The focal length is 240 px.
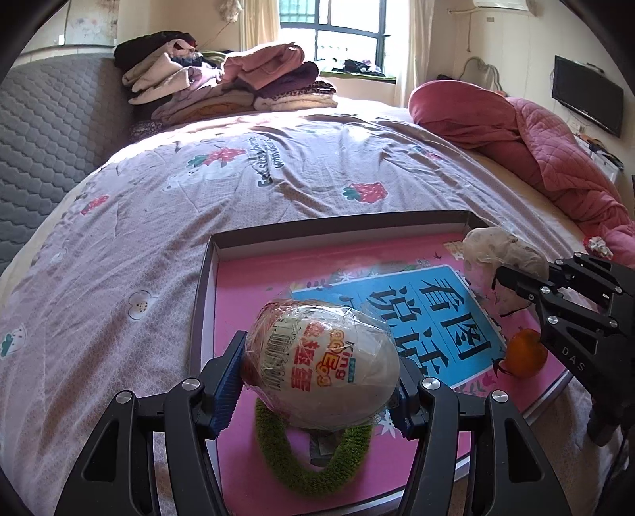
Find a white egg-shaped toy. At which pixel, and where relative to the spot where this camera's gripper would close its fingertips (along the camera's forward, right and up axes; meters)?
(324, 363), offset (-0.055, 0.004, 0.005)

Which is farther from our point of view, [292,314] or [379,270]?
[379,270]

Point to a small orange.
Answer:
(526, 353)

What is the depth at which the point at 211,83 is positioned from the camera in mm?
803

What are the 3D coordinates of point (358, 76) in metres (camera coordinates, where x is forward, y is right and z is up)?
(2.052, 0.494, 2.178)

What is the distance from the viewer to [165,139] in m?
0.545

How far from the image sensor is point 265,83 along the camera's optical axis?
2.559 feet

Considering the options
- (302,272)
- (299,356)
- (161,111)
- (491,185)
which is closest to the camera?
(299,356)

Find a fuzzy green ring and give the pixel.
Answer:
(313,472)

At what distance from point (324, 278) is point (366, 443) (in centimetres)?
13.9

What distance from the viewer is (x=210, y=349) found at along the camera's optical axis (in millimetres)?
154

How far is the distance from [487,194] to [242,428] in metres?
0.513

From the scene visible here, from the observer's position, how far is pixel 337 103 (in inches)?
41.65

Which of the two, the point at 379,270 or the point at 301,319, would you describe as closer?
the point at 301,319

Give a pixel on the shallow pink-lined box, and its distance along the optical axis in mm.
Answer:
(254, 293), 198 mm

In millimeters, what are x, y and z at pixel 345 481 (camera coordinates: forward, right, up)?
(87, 15, -102)

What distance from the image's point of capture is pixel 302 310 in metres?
0.090

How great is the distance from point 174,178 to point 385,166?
14.76 inches

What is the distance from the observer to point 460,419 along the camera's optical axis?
0.061 m

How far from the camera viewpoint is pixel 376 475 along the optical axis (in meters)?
0.099

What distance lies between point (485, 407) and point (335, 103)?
1226 mm
